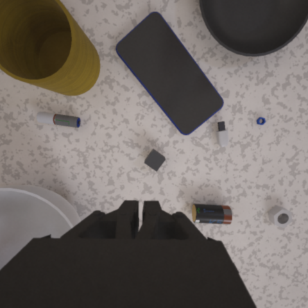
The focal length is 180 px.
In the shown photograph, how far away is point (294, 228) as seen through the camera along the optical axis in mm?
277

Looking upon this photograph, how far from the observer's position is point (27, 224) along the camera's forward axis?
0.266 m

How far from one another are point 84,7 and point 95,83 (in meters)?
0.089

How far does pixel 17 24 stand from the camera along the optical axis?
0.601 feet

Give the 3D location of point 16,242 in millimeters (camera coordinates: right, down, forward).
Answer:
(-197, 126, 264)

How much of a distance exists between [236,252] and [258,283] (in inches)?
2.81

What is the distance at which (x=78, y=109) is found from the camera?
0.244 m

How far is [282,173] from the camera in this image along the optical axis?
262mm

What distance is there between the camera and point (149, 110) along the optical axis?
0.245 m

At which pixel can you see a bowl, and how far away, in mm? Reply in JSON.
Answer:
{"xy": [3, 229], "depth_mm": 255}

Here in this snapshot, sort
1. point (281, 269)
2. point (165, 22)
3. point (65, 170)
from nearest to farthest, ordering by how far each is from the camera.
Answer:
point (165, 22) → point (65, 170) → point (281, 269)

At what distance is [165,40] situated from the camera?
223 mm

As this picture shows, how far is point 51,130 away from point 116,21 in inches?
6.43

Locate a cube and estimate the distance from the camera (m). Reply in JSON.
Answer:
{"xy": [154, 160], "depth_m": 0.236}

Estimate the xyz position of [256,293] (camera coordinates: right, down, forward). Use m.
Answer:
(0.168, 0.229, 0.296)

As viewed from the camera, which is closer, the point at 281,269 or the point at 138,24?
the point at 138,24

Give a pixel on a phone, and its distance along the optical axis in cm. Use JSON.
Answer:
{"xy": [169, 74], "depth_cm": 23.0}

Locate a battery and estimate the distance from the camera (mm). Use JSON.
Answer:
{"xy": [212, 213], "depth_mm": 245}

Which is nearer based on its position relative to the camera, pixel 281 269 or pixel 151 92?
pixel 151 92

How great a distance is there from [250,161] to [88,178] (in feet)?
0.762

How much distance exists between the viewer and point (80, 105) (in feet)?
0.798

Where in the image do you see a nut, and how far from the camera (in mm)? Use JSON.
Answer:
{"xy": [262, 122], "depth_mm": 247}

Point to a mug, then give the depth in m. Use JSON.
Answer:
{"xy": [40, 45], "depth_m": 0.225}
